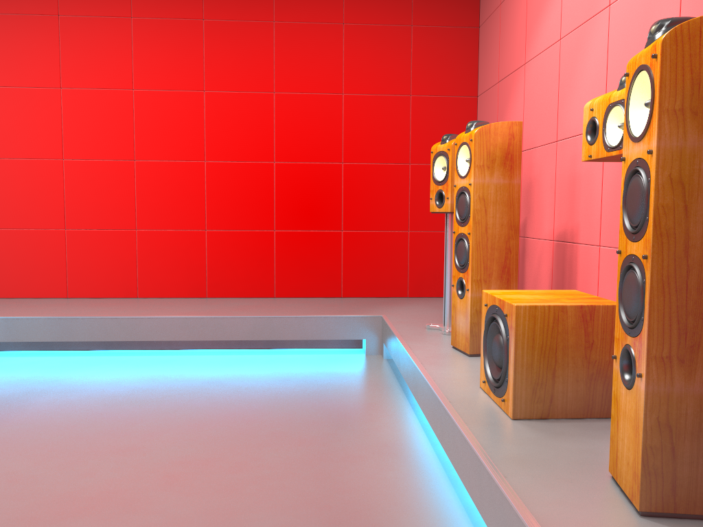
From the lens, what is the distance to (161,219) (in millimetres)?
4431

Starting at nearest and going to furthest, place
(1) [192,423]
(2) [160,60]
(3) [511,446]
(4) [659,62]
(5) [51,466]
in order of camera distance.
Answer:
(4) [659,62], (3) [511,446], (5) [51,466], (1) [192,423], (2) [160,60]

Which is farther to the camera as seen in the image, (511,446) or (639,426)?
(511,446)

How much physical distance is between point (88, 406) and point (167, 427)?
0.51m

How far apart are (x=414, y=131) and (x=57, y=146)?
257cm

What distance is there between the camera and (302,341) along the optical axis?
3.97 meters

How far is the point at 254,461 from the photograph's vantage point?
7.12 feet

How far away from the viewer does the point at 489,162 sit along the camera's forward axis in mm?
2651

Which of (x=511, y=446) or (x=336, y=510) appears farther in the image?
(x=336, y=510)

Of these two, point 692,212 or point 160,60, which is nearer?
point 692,212

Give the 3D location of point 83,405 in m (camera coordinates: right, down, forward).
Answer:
(-1.22, 0.65, 2.78)

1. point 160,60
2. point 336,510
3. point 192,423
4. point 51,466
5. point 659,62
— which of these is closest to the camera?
point 659,62

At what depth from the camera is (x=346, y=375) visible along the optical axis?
332 cm

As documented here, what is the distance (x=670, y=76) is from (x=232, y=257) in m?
3.63

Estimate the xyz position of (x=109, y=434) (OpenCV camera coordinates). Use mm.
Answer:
(-961, 680, 2418)

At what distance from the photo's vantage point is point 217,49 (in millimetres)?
4359

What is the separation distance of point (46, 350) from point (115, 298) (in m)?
0.67

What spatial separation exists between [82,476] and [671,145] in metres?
1.98

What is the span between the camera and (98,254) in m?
4.42

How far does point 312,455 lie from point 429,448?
443mm

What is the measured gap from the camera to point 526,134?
11.5 ft

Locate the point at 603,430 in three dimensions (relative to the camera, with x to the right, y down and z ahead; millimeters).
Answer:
(743, 493, 1797)

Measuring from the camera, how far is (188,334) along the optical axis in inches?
146
